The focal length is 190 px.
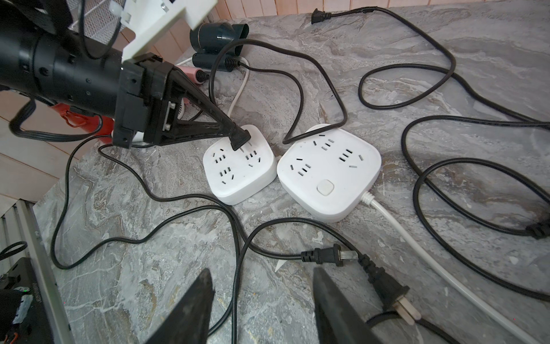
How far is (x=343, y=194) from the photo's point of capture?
0.663ft

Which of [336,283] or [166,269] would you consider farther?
[166,269]

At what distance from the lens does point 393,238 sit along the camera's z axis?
195 mm

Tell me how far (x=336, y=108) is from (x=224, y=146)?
0.183 m

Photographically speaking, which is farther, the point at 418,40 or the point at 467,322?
the point at 418,40

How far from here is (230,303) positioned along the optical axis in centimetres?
21.3

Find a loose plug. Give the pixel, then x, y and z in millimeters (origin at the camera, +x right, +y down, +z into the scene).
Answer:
[323, 256], at (58, 79, 188)

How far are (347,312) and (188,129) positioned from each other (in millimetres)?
189

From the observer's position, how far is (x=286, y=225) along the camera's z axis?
236 millimetres

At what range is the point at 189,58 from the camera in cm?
55.2

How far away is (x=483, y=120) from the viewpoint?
219mm

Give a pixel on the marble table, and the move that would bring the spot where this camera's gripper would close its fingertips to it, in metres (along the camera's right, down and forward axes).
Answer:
(149, 226), offset (-0.181, 0.034, 0.207)

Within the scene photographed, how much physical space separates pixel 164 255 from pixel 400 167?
12.70 inches

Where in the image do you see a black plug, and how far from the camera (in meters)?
(239, 141), 0.240 meters

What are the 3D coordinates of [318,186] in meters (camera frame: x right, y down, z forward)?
(0.060, 0.018, 0.214)

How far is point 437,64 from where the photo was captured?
0.280 m

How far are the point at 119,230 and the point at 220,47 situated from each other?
0.411 meters

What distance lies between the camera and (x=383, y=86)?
0.958ft

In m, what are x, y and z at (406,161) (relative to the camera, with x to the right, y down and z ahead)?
(0.169, -0.009, 0.227)

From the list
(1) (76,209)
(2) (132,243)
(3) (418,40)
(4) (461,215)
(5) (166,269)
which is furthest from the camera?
(1) (76,209)
